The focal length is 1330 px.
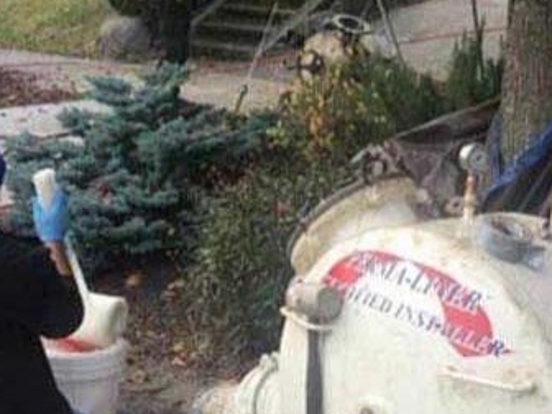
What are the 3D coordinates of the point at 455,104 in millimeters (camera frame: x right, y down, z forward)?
(886, -507, 6574)

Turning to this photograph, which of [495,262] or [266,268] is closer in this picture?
[495,262]

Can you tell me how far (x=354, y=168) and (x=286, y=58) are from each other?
735 centimetres

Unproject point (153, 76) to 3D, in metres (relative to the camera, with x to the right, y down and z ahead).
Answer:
(-0.57, -0.61, 6.23)

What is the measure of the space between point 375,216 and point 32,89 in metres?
8.26

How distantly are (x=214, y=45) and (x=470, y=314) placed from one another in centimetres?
1154

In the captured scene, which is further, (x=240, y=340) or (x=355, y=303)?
(x=240, y=340)

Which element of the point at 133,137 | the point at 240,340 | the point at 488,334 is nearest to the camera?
the point at 488,334

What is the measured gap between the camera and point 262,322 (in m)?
4.82

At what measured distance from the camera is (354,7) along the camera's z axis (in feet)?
43.7

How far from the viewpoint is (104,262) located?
18.5 ft

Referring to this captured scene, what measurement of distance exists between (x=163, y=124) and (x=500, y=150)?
157 cm

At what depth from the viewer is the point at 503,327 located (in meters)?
2.61

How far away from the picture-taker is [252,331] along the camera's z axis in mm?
4837

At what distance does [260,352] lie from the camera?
4.86 meters

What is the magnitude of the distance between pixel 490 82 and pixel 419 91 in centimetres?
38

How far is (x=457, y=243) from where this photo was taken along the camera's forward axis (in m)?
2.76

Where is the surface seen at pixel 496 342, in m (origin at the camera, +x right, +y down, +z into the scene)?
(0.43, 0.26, 2.61)

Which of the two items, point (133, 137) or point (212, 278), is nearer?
point (212, 278)

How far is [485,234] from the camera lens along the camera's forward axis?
9.08 feet

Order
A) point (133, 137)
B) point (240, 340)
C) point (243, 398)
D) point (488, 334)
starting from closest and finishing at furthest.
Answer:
point (488, 334)
point (243, 398)
point (240, 340)
point (133, 137)

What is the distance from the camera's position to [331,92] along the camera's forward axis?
259 inches

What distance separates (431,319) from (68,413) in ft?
4.48
